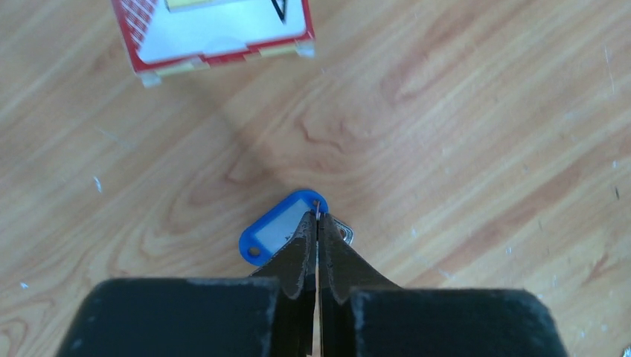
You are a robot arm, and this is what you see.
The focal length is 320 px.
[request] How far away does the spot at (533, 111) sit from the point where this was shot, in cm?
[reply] 15.3
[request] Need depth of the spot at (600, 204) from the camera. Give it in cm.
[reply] 17.2
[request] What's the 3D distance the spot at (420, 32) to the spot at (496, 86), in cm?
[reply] 4.5
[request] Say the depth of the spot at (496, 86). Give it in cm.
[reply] 14.8
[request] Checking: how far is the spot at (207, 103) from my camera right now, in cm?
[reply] 13.7
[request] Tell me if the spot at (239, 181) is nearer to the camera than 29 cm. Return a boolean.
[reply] true
